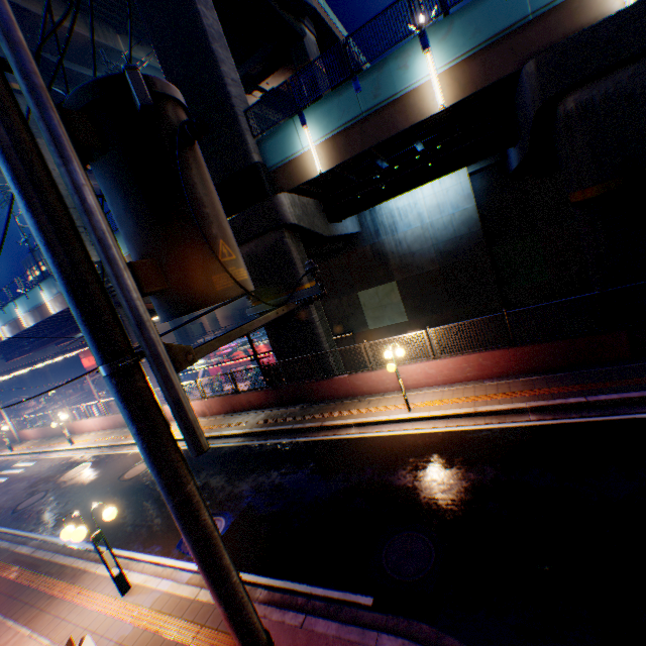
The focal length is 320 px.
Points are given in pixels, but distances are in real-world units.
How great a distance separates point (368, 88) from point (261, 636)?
15.0 meters

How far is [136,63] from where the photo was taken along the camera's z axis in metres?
23.9

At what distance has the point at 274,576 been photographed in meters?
6.91

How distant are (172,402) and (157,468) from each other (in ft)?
1.35

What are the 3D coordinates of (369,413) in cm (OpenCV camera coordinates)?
(173, 333, 1192)

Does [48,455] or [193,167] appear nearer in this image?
[193,167]

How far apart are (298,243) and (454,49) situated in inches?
356

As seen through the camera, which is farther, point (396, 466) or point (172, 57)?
point (172, 57)

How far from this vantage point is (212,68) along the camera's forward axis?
539 inches

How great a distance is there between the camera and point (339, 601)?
593 centimetres

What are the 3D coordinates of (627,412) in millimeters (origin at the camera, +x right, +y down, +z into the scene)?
(7420, 2178, 7875)

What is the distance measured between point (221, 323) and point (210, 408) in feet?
197

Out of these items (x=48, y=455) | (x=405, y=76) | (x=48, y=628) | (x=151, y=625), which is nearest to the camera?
(x=151, y=625)

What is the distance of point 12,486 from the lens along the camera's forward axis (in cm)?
1909

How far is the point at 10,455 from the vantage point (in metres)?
26.9

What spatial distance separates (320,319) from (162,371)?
13968 mm

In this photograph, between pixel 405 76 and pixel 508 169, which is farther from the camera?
pixel 508 169

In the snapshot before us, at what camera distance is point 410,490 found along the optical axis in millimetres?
7926

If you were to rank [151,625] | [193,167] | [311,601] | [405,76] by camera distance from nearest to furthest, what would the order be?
[193,167] → [311,601] → [151,625] → [405,76]

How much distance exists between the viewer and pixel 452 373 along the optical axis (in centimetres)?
1171

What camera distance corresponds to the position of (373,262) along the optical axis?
23.0 meters

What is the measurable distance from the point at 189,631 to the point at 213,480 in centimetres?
563

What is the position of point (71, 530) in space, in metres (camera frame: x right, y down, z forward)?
(-5.56, 4.58, 7.13)
